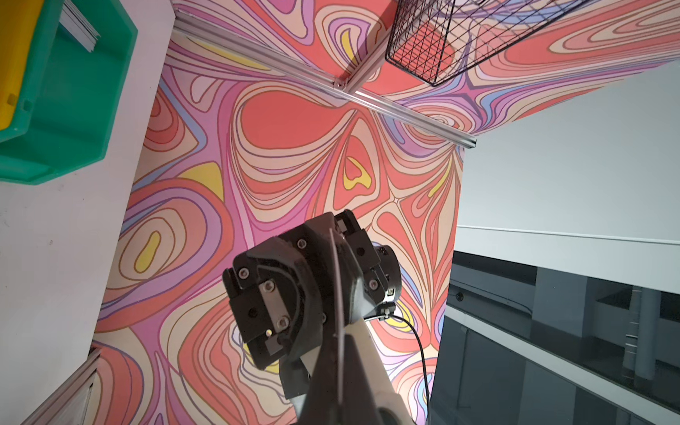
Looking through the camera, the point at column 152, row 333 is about 60.0 cm away.
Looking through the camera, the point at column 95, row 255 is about 45.5 cm away.
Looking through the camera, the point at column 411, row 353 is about 83.6 cm away.
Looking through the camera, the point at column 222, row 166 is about 66.1 cm away.
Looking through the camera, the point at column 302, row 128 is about 73.9 cm away.
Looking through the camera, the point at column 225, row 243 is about 66.0 cm away.
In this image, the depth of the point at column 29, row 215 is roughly 29.6 cm.
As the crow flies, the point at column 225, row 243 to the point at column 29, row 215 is 37.7 cm.
